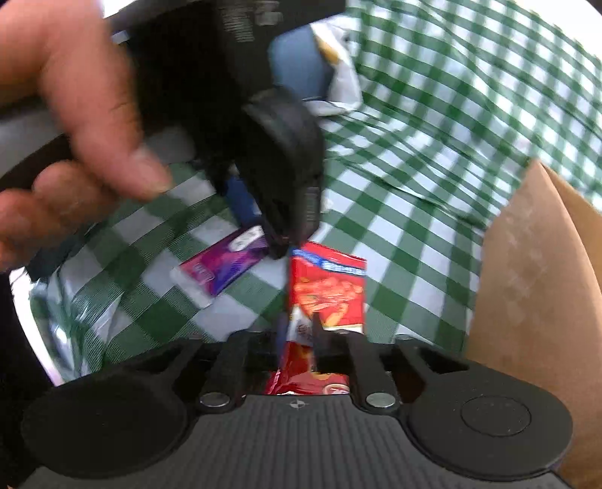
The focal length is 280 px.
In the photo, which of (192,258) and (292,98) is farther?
(192,258)

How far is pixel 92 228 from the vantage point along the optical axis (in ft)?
0.58

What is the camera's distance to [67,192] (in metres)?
0.06

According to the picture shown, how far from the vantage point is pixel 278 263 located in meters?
0.22

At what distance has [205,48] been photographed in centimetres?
6.5

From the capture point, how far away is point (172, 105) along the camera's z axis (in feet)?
0.28

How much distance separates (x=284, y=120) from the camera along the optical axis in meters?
0.08

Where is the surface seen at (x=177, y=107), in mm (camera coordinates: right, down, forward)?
(-45, -53, 87)

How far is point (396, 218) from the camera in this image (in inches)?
11.62

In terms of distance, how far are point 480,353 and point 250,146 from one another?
202mm

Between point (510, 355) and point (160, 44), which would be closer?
point (160, 44)

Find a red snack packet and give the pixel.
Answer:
(326, 293)

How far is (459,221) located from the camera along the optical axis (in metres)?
0.32

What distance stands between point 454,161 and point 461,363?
497 mm

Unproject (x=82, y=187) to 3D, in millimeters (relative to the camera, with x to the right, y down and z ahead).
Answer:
(-68, -20, 67)

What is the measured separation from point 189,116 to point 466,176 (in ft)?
1.55

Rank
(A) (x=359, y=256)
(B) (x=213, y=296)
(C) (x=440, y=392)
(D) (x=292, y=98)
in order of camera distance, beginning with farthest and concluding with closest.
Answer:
1. (A) (x=359, y=256)
2. (B) (x=213, y=296)
3. (D) (x=292, y=98)
4. (C) (x=440, y=392)

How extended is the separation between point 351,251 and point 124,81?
213mm
